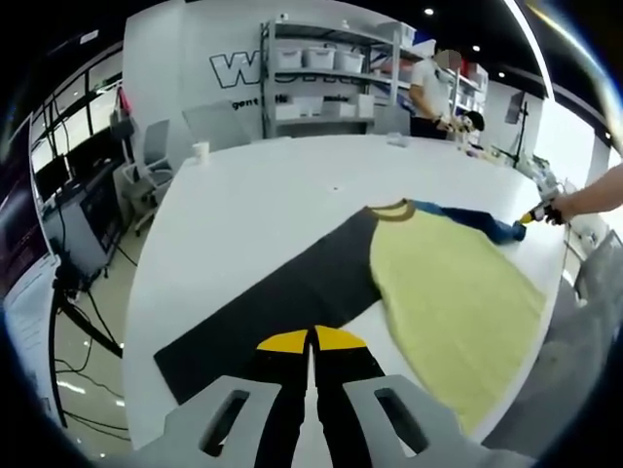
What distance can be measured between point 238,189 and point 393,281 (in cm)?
43.8

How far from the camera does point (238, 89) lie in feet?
6.169

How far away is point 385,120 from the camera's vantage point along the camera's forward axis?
79.65 inches

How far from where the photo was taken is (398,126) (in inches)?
81.20

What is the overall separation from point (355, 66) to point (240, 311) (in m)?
2.461

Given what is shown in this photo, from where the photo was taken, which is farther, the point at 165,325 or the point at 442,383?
the point at 165,325

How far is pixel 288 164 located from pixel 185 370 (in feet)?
2.076

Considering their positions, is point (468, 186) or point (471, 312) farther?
point (468, 186)

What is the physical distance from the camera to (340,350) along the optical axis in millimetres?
76

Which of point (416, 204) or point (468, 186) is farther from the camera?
point (468, 186)

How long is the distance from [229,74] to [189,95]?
0.518 m

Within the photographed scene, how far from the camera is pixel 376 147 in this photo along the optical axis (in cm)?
86.9

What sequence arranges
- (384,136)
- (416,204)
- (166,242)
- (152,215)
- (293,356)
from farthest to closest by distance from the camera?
1. (152,215)
2. (384,136)
3. (416,204)
4. (166,242)
5. (293,356)

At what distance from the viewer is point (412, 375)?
0.585 feet

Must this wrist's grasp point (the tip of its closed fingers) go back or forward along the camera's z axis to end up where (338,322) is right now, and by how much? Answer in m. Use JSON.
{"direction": "forward", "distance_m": 0.115}

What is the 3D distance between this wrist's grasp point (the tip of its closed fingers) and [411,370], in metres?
0.169

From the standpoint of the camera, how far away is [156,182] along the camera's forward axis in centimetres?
137.1

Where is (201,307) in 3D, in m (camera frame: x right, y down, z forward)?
(-0.162, 0.104, 0.246)

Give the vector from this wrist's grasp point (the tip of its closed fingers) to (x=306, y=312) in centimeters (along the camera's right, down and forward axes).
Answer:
(-1.0, 5.0, 12.7)

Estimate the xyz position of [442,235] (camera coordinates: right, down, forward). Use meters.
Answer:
(0.263, 0.004, 0.373)

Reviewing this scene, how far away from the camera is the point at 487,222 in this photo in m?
0.372

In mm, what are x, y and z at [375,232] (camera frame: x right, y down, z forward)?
(111, -2, 376)

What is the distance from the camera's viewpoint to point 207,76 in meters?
1.611

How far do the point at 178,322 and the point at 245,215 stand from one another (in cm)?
25.7

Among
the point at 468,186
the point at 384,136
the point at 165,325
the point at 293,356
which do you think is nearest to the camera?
the point at 293,356

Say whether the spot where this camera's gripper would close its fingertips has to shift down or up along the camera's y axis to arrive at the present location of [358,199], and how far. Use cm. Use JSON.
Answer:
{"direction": "up", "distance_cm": 13.1}

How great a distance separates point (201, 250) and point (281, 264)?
159 millimetres
